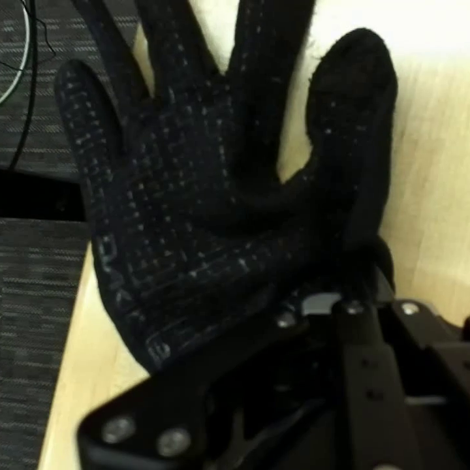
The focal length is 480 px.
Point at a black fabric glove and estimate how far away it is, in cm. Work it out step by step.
Pixel: (214, 235)
Edges: (81, 186), (388, 186)
Apparent size = 388 - 81 = 307 px
Physical size: about 11.8 cm
Distance = focal length * physical size / apparent size = 480 * 11.8 / 307 = 18.4 cm
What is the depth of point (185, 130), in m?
0.185
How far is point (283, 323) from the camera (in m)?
0.116
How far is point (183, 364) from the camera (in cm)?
10.1
